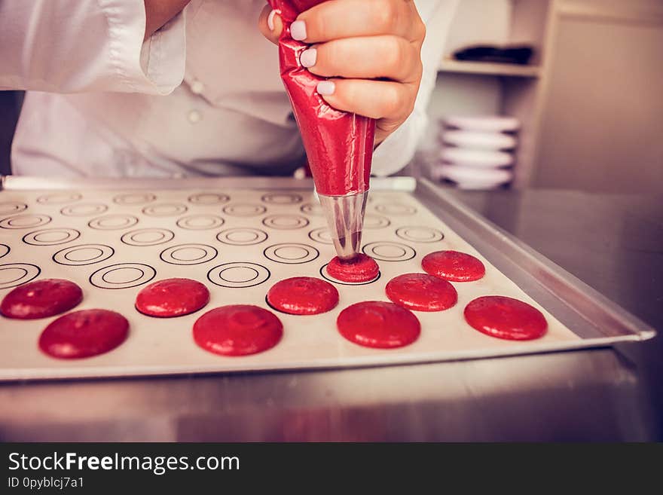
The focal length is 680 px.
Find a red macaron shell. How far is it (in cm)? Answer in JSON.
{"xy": [84, 334], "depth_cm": 33.3}
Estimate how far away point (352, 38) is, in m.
0.363
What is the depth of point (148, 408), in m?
0.305
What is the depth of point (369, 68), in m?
0.373
